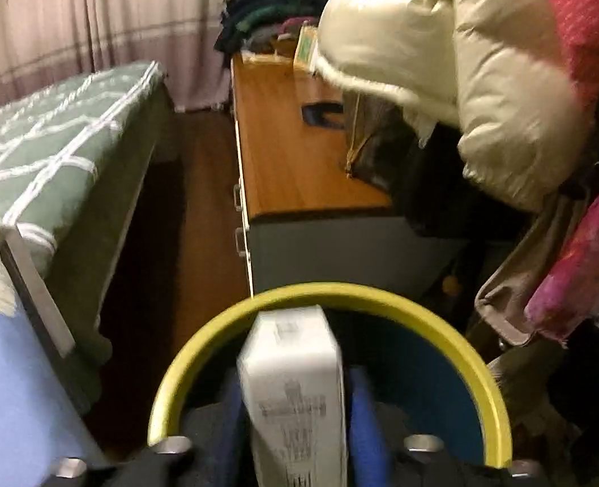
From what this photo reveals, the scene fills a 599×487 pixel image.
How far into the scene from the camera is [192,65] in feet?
7.852

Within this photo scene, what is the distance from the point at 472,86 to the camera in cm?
21.8

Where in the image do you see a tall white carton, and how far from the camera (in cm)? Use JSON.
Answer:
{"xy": [295, 431], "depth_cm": 9.2}

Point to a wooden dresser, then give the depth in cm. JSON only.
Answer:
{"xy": [295, 165], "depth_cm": 69.6}

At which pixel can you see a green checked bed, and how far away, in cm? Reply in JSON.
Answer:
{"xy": [11, 148], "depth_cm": 88.6}

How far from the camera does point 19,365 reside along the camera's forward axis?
152 mm

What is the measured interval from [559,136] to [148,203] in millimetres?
1854

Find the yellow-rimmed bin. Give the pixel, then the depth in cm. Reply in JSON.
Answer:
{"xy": [482, 375], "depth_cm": 21.2}

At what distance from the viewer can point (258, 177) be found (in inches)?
25.92

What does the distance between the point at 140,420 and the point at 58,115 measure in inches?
46.65

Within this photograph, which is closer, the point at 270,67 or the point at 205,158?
the point at 270,67

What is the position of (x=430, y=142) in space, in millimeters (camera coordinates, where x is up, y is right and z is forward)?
(108, 134, 335)

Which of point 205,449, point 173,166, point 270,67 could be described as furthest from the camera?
point 173,166

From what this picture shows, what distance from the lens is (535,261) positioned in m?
0.267

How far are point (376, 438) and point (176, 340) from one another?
117.4cm

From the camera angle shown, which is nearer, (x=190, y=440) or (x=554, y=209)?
(x=190, y=440)

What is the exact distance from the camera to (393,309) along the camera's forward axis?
26.2 centimetres

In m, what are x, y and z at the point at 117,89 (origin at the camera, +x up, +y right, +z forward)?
(0.690, -0.763, 1.249)

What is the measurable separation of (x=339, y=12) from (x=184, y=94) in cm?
260.6

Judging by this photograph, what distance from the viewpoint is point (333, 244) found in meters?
0.611

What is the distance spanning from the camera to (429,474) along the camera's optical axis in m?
0.062
